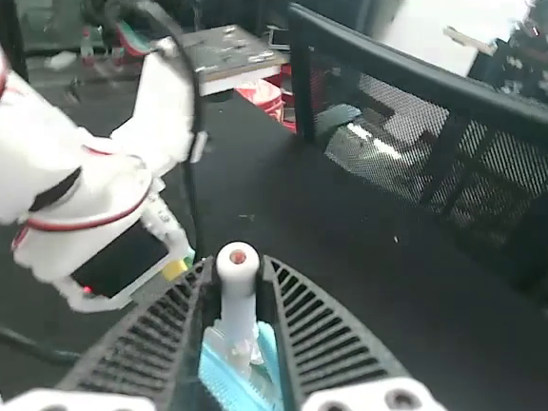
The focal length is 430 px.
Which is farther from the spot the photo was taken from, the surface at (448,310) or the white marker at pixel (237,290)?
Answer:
The surface at (448,310)
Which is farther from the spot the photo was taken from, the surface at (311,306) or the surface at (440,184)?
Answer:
The surface at (440,184)
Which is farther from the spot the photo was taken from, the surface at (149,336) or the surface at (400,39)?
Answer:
The surface at (400,39)
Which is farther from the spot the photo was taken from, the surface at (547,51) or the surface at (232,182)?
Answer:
The surface at (547,51)
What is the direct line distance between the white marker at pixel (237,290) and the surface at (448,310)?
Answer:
0.387 m
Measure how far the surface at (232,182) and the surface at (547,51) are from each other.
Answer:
1.097 m
